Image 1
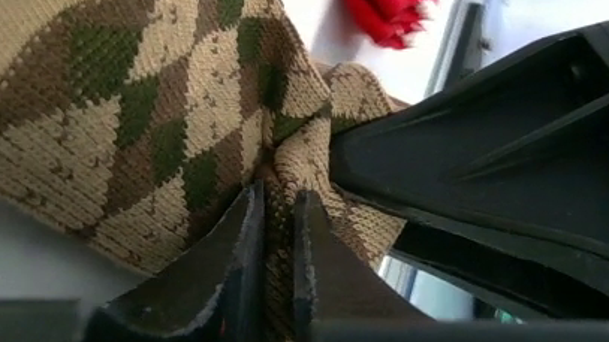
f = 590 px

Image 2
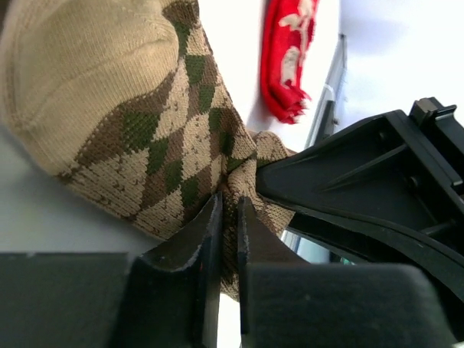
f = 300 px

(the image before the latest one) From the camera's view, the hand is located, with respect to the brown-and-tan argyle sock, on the right.
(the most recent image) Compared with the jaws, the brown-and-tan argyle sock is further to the left in the image.
